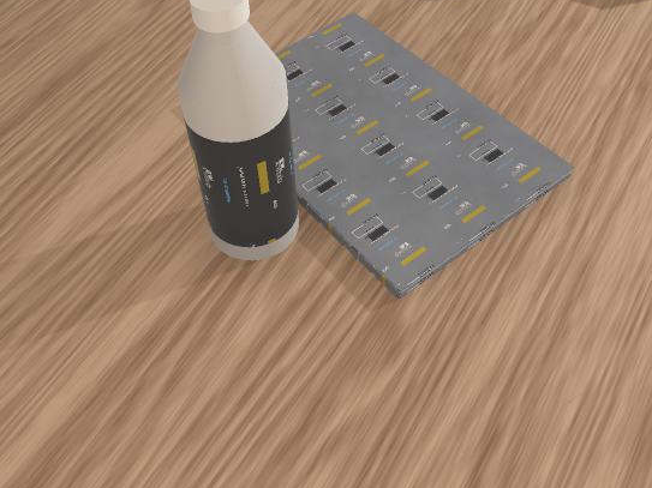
Q1. What's the distance from my viewpoint to the point at (253, 179) (inches)? Roughly is fine.
A1. about 18 in

Q2. What's the distance from my viewpoint to the bottle @ (238, 125) (inches)? Roughly is fine.
A2. about 17 in

Q3. What's the distance from my viewpoint to the book @ (402, 154) (inches)? Roughly is fine.
A3. about 22 in

Q4. What's the distance from my viewpoint to the point at (465, 49) (inches)? Roughly is fine.
A4. about 25 in

Q5. What's the distance from my viewpoint to the point at (478, 186) (inches)? Roughly is fine.
A5. about 21 in

Q6. What's the distance from my viewpoint to the point at (316, 156) (inches)? Roughly is fine.
A6. about 22 in

